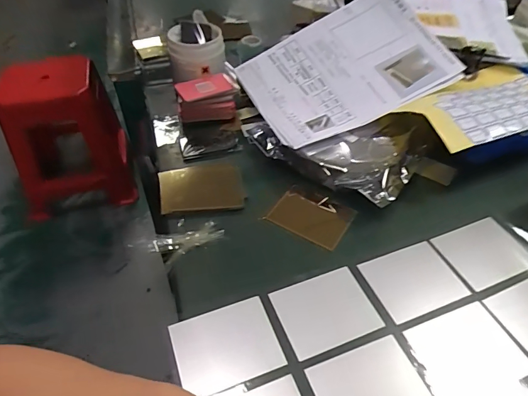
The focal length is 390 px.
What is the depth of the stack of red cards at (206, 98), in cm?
65.4
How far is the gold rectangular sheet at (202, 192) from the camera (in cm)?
55.2
